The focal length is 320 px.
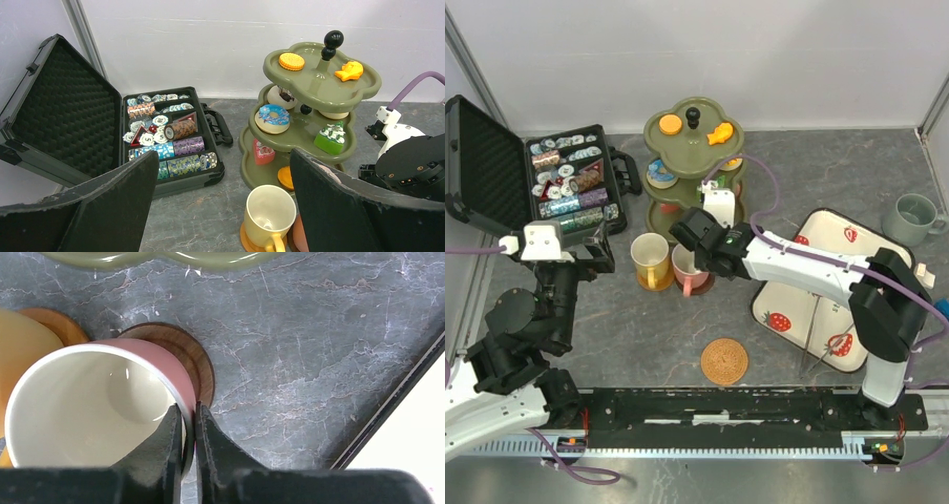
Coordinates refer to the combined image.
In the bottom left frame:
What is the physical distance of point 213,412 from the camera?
0.241 m

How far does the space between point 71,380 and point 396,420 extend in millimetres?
223

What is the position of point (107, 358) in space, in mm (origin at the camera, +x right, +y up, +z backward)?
(-69, 12, -183)

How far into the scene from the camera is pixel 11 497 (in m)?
0.030

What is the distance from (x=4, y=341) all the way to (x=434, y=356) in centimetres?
26.2

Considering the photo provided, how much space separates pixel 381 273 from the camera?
0.228m

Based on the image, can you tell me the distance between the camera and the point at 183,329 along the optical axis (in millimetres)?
231

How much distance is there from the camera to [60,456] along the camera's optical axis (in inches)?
5.86

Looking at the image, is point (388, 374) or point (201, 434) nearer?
point (201, 434)

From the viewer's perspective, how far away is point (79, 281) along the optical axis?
22.5 cm

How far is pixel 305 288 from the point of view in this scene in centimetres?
22.8

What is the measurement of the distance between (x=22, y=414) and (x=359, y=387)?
0.713 ft

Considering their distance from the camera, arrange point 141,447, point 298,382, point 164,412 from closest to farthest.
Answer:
point 141,447, point 164,412, point 298,382

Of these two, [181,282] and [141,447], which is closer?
[141,447]

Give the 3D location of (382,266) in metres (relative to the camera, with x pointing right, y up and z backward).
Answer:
(0.110, 0.077, -0.227)

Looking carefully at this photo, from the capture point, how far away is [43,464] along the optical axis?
139 mm

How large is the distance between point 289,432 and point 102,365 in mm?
145

